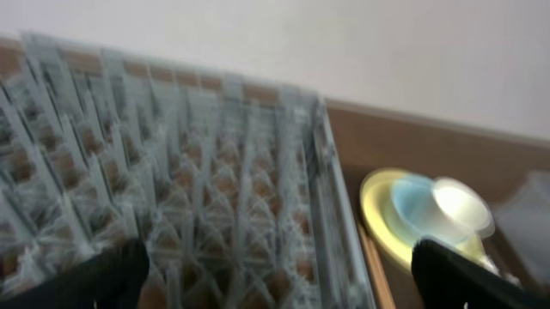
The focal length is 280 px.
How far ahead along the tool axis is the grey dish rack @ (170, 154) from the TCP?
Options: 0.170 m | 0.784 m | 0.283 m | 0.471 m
0.283 m
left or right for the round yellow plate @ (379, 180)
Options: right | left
right
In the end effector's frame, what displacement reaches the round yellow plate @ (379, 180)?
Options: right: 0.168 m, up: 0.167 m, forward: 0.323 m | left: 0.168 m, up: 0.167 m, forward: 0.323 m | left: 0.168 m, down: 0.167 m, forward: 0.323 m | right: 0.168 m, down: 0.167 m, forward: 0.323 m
right: 0.168 m, down: 0.167 m, forward: 0.323 m
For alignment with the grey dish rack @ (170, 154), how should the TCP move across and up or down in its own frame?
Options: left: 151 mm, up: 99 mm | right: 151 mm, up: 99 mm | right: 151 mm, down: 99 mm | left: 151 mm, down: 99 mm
left: 151 mm, down: 99 mm
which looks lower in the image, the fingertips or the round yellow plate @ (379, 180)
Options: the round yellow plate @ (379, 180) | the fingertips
the fingertips
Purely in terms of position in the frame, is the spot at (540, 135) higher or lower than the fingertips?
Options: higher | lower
higher
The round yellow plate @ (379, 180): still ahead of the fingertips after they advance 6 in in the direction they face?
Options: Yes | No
Yes
